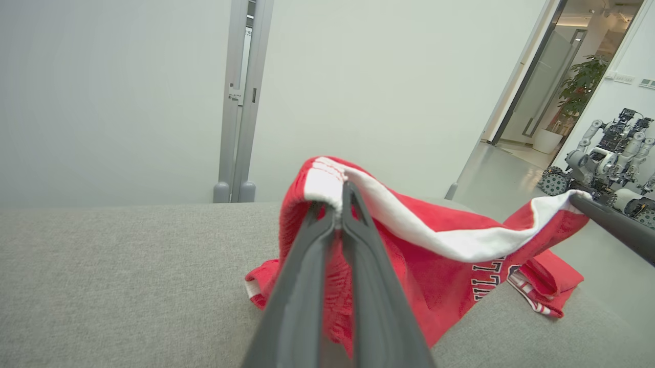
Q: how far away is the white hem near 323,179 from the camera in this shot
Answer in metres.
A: I'd estimate 0.089 m.
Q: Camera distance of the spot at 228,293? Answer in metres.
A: Looks like 0.247 m.
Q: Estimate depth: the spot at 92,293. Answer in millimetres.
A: Maybe 213 mm.
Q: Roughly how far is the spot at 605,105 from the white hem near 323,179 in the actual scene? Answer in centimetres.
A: Around 437.3 cm.
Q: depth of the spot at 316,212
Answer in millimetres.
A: About 84 mm.
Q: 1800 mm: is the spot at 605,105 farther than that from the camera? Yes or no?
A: Yes.
